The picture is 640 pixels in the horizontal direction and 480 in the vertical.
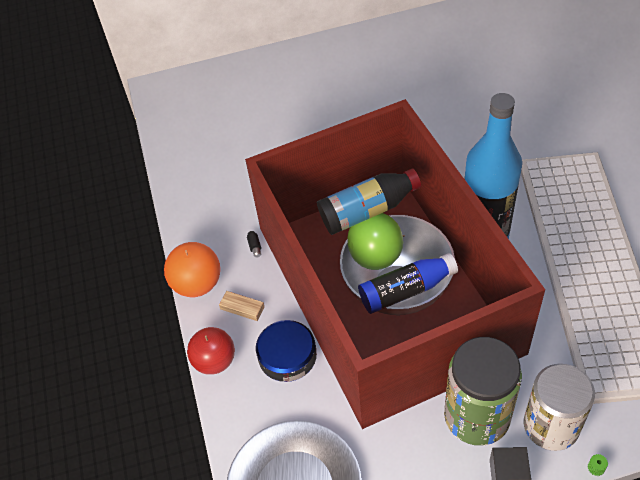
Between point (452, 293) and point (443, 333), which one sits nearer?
point (443, 333)

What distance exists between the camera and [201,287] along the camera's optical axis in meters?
1.243

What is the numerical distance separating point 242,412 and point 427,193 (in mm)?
434

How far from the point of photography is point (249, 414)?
1.167 m

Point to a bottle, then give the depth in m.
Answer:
(496, 164), 1.126 m

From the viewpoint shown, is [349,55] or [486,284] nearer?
[486,284]

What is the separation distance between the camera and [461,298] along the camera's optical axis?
124.9 cm

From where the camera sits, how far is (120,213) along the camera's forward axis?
2.324m

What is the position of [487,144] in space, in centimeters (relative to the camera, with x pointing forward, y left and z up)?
(111.9, -22.2, 12.7)

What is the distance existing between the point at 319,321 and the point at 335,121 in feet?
1.552

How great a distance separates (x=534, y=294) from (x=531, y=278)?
0.024 metres

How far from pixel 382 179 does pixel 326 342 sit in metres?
0.239

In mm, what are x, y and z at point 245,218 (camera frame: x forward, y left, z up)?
(1371, 121, 35)

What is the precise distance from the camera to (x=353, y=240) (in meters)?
1.202

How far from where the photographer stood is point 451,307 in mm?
1241

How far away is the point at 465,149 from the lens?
1.424 metres

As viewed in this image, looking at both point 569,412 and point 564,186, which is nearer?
point 569,412

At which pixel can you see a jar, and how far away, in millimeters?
(482, 390), 1004 millimeters

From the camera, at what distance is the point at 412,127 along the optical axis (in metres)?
1.251
